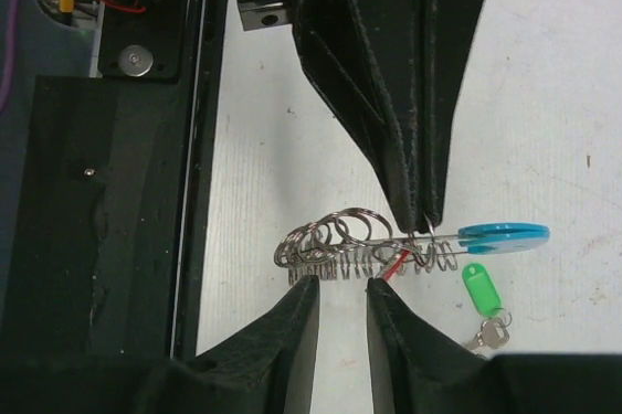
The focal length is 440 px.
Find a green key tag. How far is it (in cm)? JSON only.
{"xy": [477, 279], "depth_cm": 38.2}
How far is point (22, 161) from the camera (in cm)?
37.2
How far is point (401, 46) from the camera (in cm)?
11.8
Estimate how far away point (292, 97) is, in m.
0.40
